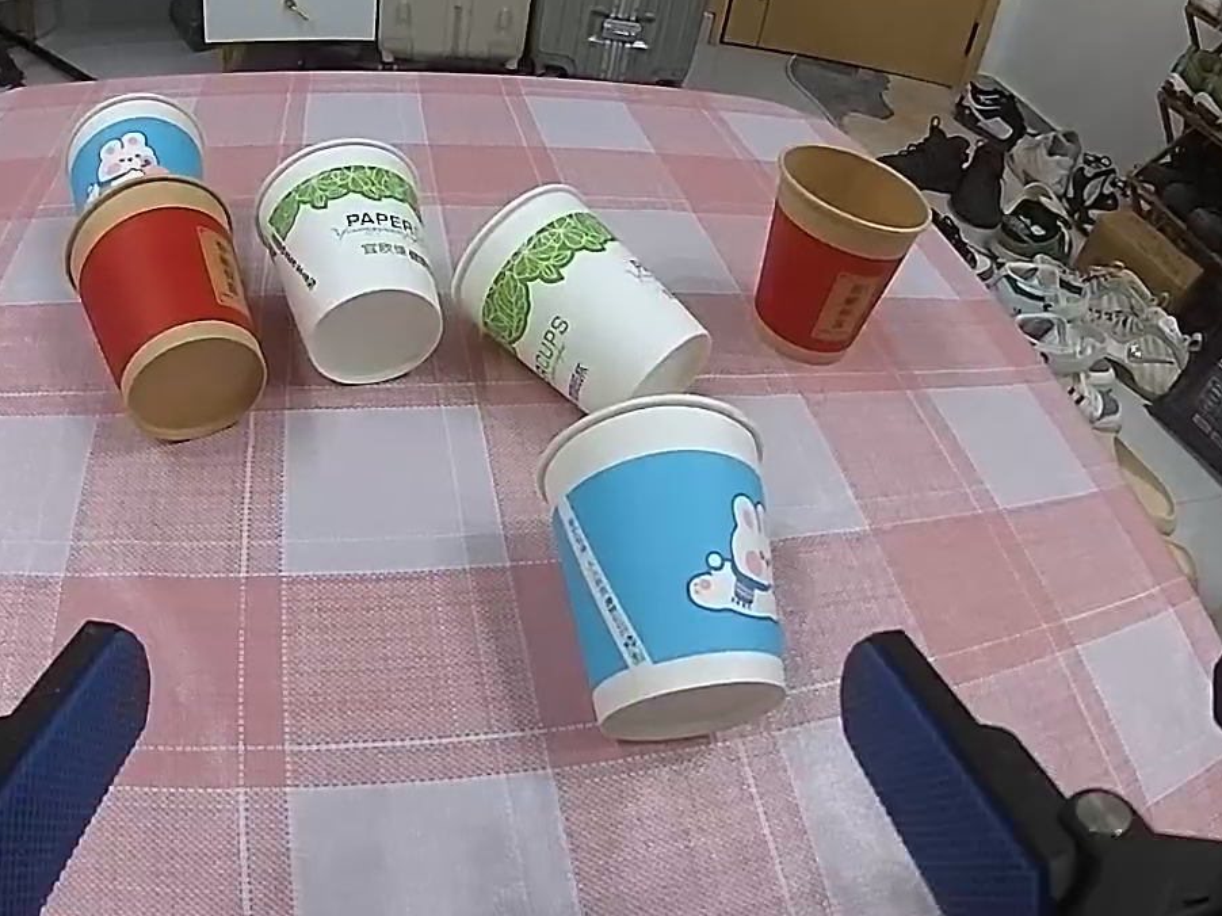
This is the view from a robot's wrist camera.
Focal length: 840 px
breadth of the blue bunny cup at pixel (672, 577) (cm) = 6.0
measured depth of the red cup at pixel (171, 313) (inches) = 10.7
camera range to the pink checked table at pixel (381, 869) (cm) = 19.9
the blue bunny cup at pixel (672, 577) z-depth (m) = 0.212
